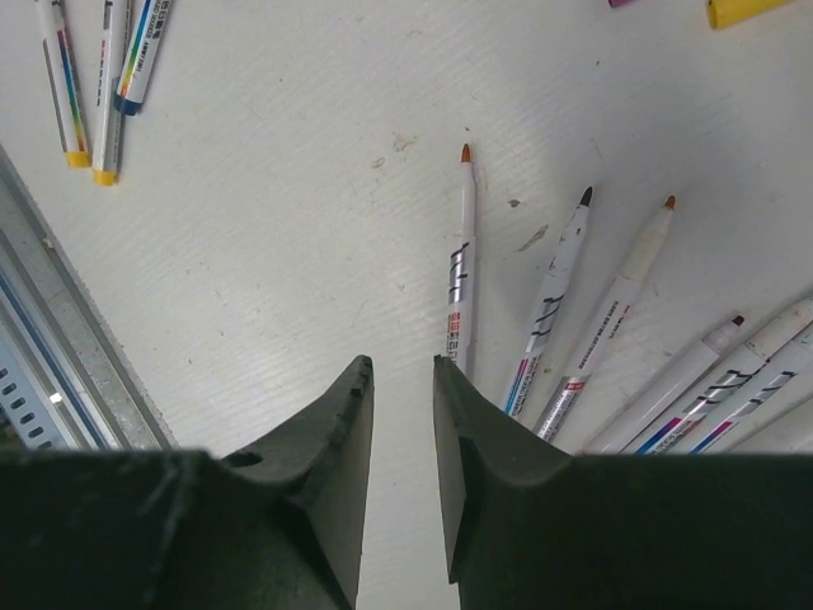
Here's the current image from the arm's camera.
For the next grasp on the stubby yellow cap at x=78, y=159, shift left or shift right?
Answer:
left
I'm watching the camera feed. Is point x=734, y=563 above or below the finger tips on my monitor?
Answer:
below
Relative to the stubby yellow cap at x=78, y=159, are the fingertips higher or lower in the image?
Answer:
lower
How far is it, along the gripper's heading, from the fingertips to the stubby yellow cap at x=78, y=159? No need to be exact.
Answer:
about 14 cm
